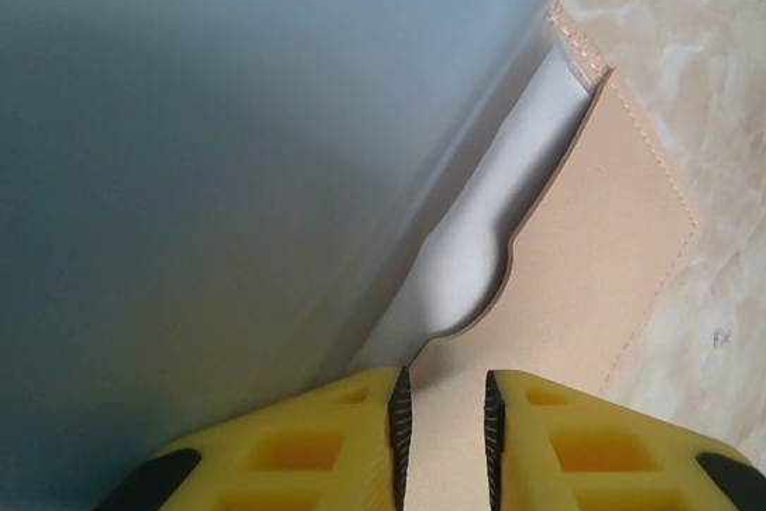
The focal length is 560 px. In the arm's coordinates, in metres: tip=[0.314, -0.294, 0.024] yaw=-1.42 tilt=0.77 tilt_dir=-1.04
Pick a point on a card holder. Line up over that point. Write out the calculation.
Card holder: pixel (607, 230)
Where the gripper would land: (414, 375)
Error right in the image ≈ 0.058 m
Error up in the image ≈ 0.016 m
Image right, in the arm's axes = (cos(yaw), sin(yaw)) = (cos(-1.42), sin(-1.42)) = (0.150, -0.989)
Image up, in the arm's axes = (-sin(yaw), cos(yaw)) = (0.989, 0.150)
Move = error right · image right + error up · image up = 0.058 · (0.150, -0.989) + 0.016 · (0.989, 0.150) = (0.025, -0.055) m
Target = tip + move = (0.314, -0.294) + (0.025, -0.055) = (0.339, -0.349) m
Distance to move = √(0.025² + (-0.055)²) = 0.060 m
Lined up to begin with (within 0.02 m)? 0.060 ≥ 0.02, so no
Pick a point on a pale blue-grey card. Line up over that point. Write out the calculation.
Pale blue-grey card: pixel (212, 103)
Where the gripper would land: (414, 375)
Error right in the image ≈ -0.032 m
Error up in the image ≈ 0.049 m
Image right, in the arm's axes = (cos(yaw), sin(yaw)) = (cos(-1.42), sin(-1.42)) = (0.150, -0.989)
Image up, in the arm's axes = (-sin(yaw), cos(yaw)) = (0.989, 0.150)
Move = error right · image right + error up · image up = -0.032 · (0.150, -0.989) + 0.049 · (0.989, 0.150) = (0.044, 0.039) m
Target = tip + move = (0.314, -0.294) + (0.044, 0.039) = (0.358, -0.255) m
Distance to move = √(0.044² + 0.039²) = 0.059 m
Lined up to begin with (within 0.02 m)? 0.059 ≥ 0.02, so no
